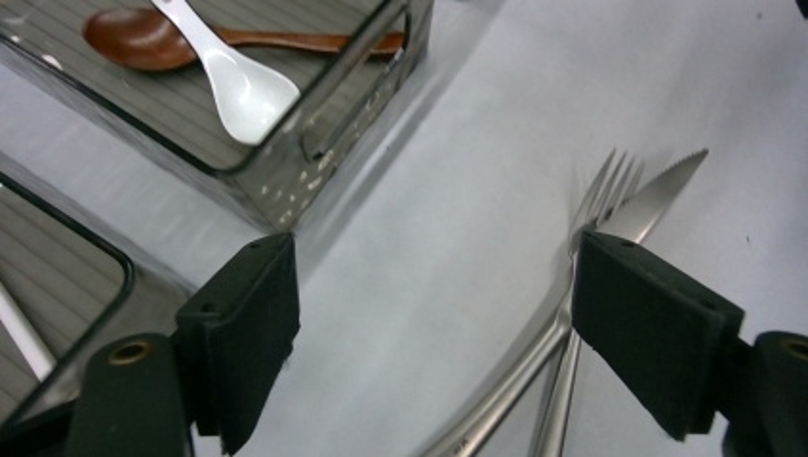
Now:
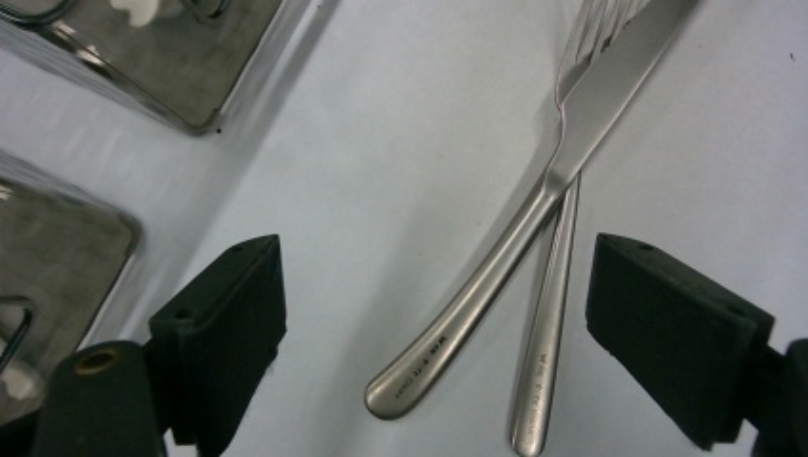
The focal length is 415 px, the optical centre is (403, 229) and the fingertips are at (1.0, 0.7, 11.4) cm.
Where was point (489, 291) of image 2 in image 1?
[505, 403]
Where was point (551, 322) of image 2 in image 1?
[554, 438]
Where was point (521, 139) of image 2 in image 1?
[539, 277]
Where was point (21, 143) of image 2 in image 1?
[127, 222]
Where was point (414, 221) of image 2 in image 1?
[447, 334]
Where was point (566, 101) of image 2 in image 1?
[577, 252]
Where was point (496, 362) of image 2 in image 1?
out of view
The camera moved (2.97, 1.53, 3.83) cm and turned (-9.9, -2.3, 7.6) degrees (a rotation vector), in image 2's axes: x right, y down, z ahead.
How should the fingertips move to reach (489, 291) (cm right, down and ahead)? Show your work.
In image 1: (505, 403)
Lens distortion: small
Without the rotation = (505, 403) rotated by (9.9, 2.3, -7.6) degrees = (534, 310)
Disparity in x = 534 − 489 = 45 px
Pixels from centre = 534 − 403 = 131 px
Depth = (focal length × move right − pixels from centre × move ahead) ÷ disparity = (415 × 2.97 − 131 × 3.83) ÷ 45 = (1232.55 − 501.73) ÷ 45 = 730.82 ÷ 45 = 16.2 cm
Right of the camera = (x − centre x) × depth ÷ focal length = (489 − 403) × 16.2 ÷ 415 = 3.4 cm
Down from the camera = (y − centre y) × depth ÷ focal length = (291 − 229) × 16.2 ÷ 415 = 2.4 cm
Offset = (right, down, depth) − fingertips = (3.4, 2.4, 16.2) − (1.0, 0.7, 11.4) = (2.4, 1.7, 4.8) cm
Between the fingers? no
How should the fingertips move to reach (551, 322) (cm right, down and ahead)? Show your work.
In image 1: (554, 438)
Lens distortion: small
Without the rotation = (554, 438) rotated by (9.9, 2.3, -7.6) degrees = (583, 336)
Disparity in x = 583 − 551 = 32 px
Pixels from centre = 583 − 403 = 180 px
Depth = (focal length × move right − pixels from centre × move ahead) ÷ disparity = (415 × 2.97 − 180 × 3.83) ÷ 32 = (1232.55 − 689.4) ÷ 32 = 543.15 ÷ 32 = 17.0 cm
Right of the camera = (x − centre x) × depth ÷ focal length = (551 − 403) × 17.0 ÷ 415 = 6.1 cm
Down from the camera = (y − centre y) × depth ÷ focal length = (322 − 229) × 17.0 ÷ 415 = 3.8 cm
Offset = (right, down, depth) − fingertips = (6.1, 3.8, 17.0) − (1.0, 0.7, 11.4) = (5.1, 3.1, 5.6) cm
Between the fingers? no
